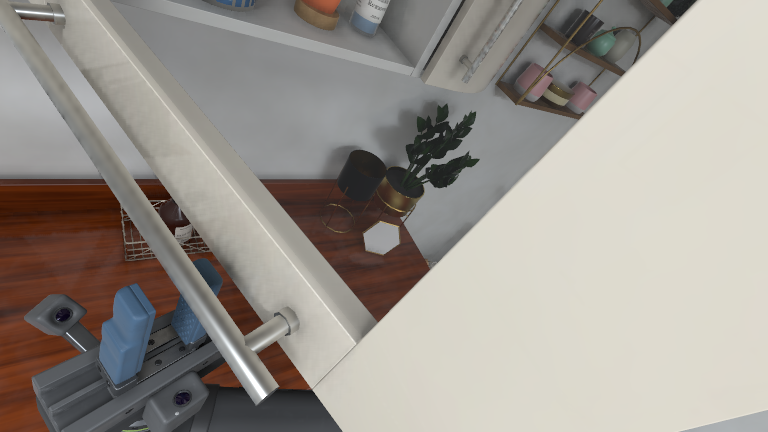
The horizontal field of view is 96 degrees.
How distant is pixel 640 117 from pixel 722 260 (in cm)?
3.4

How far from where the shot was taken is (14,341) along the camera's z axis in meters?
0.652

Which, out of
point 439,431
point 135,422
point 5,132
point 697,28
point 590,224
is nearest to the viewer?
point 697,28

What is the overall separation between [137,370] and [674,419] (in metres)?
0.264

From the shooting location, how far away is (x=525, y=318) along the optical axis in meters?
0.103

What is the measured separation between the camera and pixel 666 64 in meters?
0.068

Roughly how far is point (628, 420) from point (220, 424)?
336 mm

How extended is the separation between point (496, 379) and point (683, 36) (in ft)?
0.343

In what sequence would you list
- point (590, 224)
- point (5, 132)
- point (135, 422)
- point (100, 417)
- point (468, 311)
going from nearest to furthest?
point (590, 224) → point (468, 311) → point (100, 417) → point (135, 422) → point (5, 132)

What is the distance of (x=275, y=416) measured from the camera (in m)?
0.334

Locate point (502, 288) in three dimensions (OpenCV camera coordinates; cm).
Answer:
(3.6, 2.2, 10.5)

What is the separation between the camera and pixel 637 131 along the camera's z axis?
74mm

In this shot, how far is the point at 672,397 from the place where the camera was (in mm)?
86

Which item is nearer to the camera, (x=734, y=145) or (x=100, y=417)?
(x=734, y=145)

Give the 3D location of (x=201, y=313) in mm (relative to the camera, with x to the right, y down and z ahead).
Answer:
(-88, 47, 168)

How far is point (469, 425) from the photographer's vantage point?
0.132 meters

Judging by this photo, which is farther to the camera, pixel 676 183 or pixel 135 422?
pixel 135 422

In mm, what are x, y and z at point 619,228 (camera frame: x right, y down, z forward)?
(55, 3, 81)

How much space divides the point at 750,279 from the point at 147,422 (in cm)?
31.6

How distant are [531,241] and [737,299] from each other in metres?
0.042

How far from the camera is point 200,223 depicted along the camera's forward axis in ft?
0.742

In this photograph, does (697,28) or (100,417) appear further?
(100,417)

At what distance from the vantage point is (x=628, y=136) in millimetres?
75
